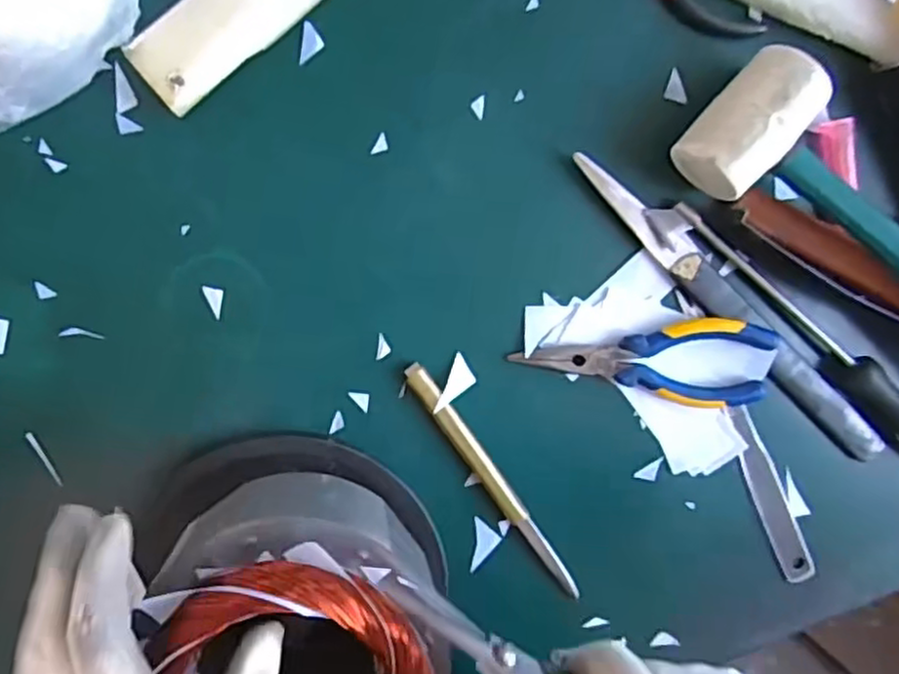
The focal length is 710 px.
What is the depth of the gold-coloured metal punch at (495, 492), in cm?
44.2
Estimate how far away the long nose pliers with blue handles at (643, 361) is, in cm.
42.7
